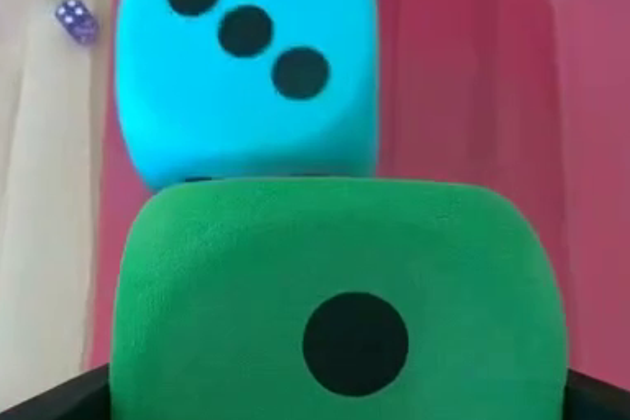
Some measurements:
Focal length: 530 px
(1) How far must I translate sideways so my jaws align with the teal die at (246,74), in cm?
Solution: 2.0 cm left.
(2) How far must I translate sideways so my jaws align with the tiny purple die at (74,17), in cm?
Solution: 10.5 cm left.
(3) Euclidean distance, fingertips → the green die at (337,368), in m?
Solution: 0.025 m.
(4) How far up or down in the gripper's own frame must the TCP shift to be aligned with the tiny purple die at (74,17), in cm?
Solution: 8.8 cm up.
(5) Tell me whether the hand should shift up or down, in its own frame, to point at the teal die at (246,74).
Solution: Up.
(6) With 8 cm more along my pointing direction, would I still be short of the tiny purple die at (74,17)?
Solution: Yep.
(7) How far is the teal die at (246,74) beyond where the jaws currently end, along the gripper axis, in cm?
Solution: 6.9 cm.
